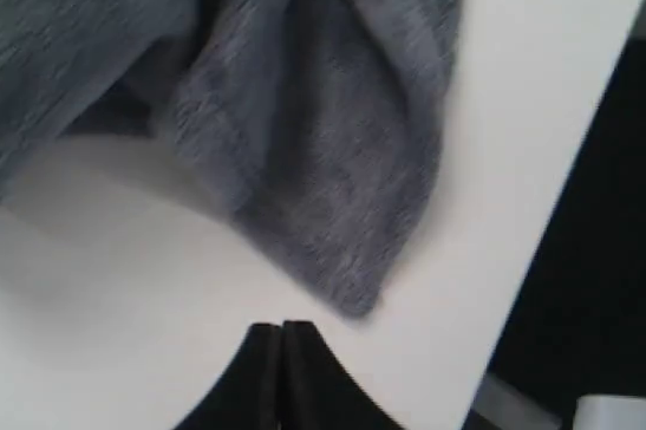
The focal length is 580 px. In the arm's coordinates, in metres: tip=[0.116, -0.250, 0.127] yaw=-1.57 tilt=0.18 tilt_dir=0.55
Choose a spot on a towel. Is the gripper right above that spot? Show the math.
Towel: pixel (291, 118)
Spot straight below the gripper: (310, 244)
Gap right in the picture: about -0.009 m
Gap up in the picture: about 0.053 m
Picture right, in the arm's axes = (cos(yaw), sin(yaw)) = (cos(-1.57), sin(-1.57)) = (0.001, -1.000)
Picture up, in the arm's axes = (-sin(yaw), cos(yaw)) = (1.000, 0.001)
Move = gap right * picture right + gap up * picture up = -0.009 * (0.001, -1.000) + 0.053 * (1.000, 0.001) = (0.053, 0.009) m
New position = tip + move = (0.116, -0.250) + (0.053, 0.009) = (0.169, -0.241) m
Distance to move = sqrt(0.053^2 + 0.009^2) = 0.054 m
Lined up (within 0.02 m)? 0.054 >= 0.02, so no
